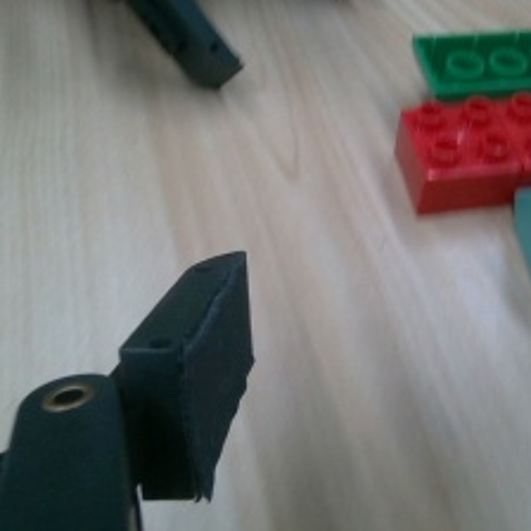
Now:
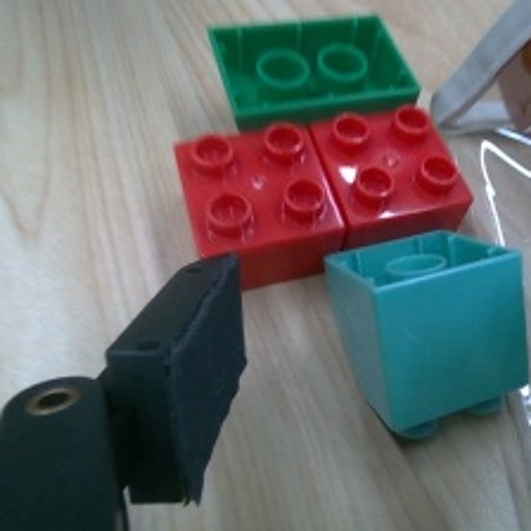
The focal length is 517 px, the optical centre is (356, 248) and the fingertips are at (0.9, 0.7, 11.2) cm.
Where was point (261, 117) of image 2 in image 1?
[456, 95]
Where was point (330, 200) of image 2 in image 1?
[512, 150]
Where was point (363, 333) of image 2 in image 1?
out of view
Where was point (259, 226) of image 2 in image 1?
[466, 162]
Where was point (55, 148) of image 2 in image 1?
[297, 121]
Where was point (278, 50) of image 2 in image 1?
[461, 52]
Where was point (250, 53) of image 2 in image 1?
[440, 53]
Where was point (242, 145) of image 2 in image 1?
[450, 111]
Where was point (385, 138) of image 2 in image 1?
out of view
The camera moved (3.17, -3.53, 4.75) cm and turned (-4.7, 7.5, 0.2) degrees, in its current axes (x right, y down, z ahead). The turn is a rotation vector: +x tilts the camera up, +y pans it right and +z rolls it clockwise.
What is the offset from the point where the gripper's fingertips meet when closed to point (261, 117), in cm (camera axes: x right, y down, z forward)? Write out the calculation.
In image 1: (456, 95)
Lens distortion: small
Without the rotation = (456, 95) rotated by (4.7, -7.5, -0.2) degrees = (388, 50)
Parallax in x = 388 - 261 = 127 px
Pixels from centre = 388 - 356 = 32 px
Depth = (focal length * move right - pixels from centre * move ahead) / parallax = (517 * 3.17 - 32 * 4.75) / 127 = (1638.89 - 152) / 127 = 1486.89 / 127 = 11.7 cm
Right of the camera = (x - centre x) * depth / focal length = (261 - 356) * 11.7 / 517 = -2.1 cm
Down from the camera = (y - centre y) * depth / focal length = (117 - 248) * 11.7 / 517 = -3.0 cm
From the fingertips = (right, down, depth) - fingertips = (-2.1, -3.0, 11.7) - (0.9, 0.7, 11.2) = (-3.0, -3.7, 0.5) cm
Between the fingers? no
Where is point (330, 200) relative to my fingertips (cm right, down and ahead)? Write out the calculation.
In image 1: (512, 150)
Lens distortion: small
Without the rotation = (512, 150) rotated by (4.7, -7.5, -0.2) degrees = (442, 108)
Parallax in x = 442 - 330 = 112 px
Pixels from centre = 442 - 356 = 86 px
Depth = (focal length * move right - pixels from centre * move ahead) / parallax = (517 * 3.17 - 86 * 4.75) / 112 = (1638.89 - 408.5) / 112 = 1230.39 / 112 = 11.0 cm
Right of the camera = (x - centre x) * depth / focal length = (330 - 356) * 11.0 / 517 = -0.6 cm
Down from the camera = (y - centre y) * depth / focal length = (200 - 248) * 11.0 / 517 = -1.0 cm
From the fingertips = (right, down, depth) - fingertips = (-0.6, -1.0, 11.0) - (0.9, 0.7, 11.2) = (-1.5, -1.7, -0.2) cm
Between the fingers? maybe
